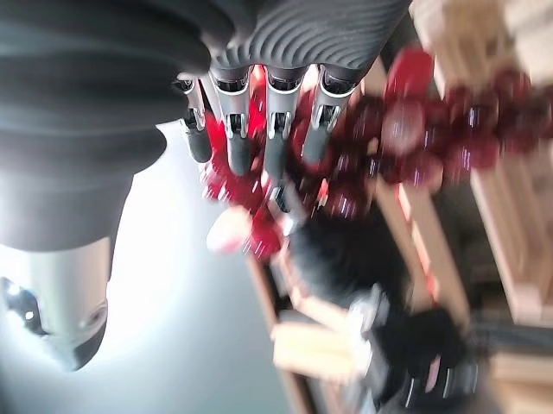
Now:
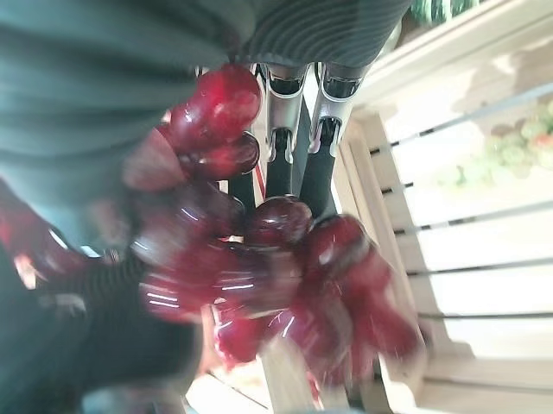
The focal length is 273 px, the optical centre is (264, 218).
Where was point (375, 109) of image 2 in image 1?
[490, 2]
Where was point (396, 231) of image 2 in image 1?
hidden
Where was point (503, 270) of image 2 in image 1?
out of view
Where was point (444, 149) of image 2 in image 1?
out of view
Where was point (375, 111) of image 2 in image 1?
[490, 5]
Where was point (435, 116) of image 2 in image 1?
out of view
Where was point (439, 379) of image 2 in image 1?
out of view
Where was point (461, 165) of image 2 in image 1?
out of view
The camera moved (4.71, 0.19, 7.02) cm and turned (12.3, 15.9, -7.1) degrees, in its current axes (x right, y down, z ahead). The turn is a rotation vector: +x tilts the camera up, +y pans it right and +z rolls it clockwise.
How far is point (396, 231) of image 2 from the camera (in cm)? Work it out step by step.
Match in image 1: hidden, so can't triangulate
Depth by eye ≈ 49.0 cm
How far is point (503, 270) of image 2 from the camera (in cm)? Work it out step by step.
Match in image 1: out of view, so can't triangulate
Depth by eye ≈ 40.4 cm
